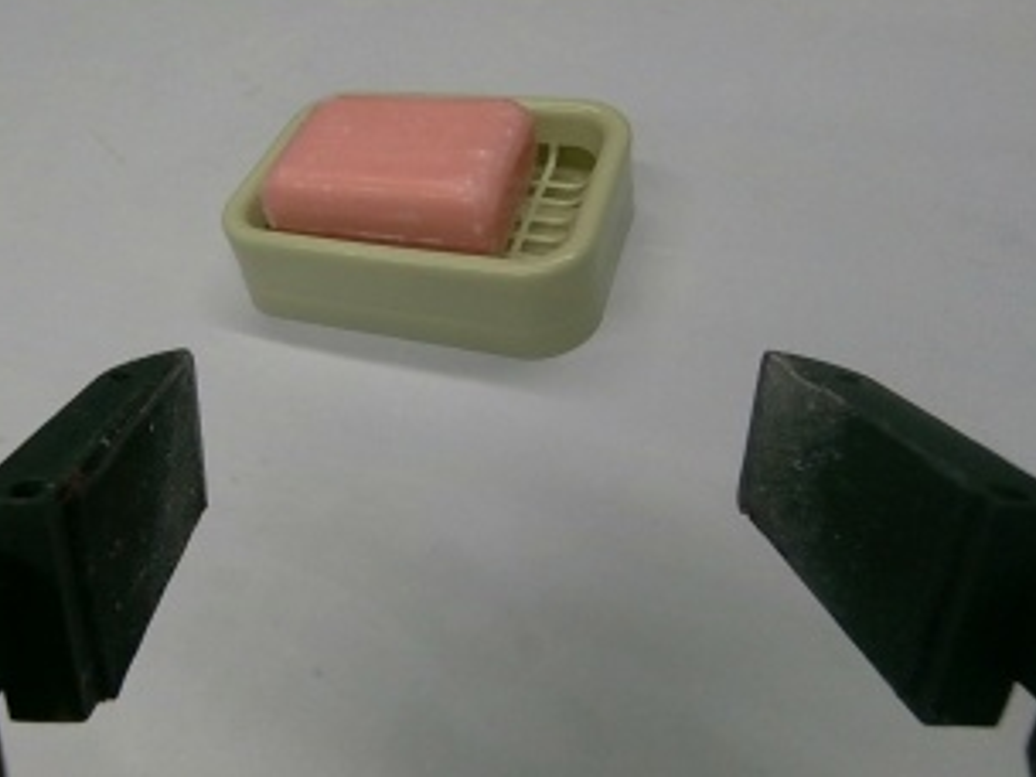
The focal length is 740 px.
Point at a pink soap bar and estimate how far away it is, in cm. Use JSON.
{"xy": [400, 172], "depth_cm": 21.6}
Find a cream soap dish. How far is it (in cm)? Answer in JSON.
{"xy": [434, 294], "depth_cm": 21.5}
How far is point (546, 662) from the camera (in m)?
0.166
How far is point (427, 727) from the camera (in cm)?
16.2
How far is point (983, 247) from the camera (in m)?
0.214
